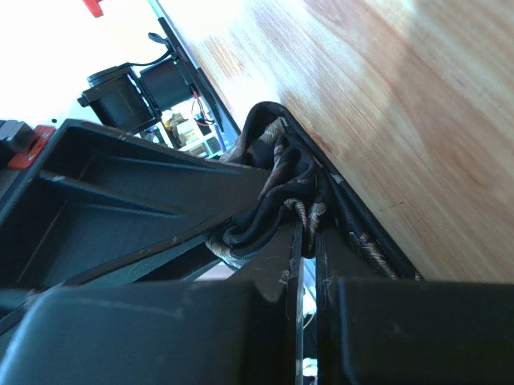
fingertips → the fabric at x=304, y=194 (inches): 0.9
